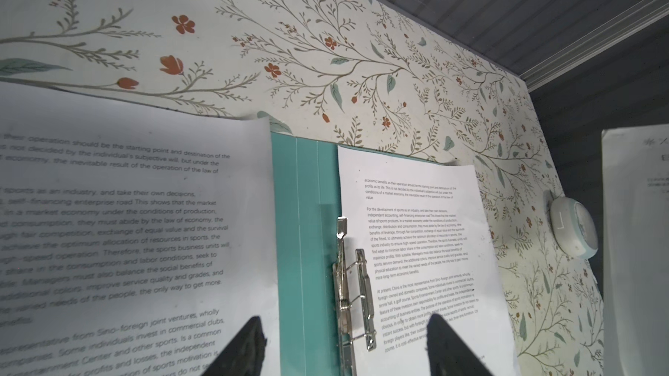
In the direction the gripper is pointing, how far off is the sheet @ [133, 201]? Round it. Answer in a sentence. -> The approach depth from the fingertips to the sheet @ [133, 201] is about 7 centimetres.
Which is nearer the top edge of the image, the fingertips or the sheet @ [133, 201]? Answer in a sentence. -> The sheet @ [133, 201] is nearer the top of the image than the fingertips.
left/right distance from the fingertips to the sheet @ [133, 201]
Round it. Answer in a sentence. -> To line the gripper up with the sheet @ [133, 201], it needs to move 13 centimetres left.
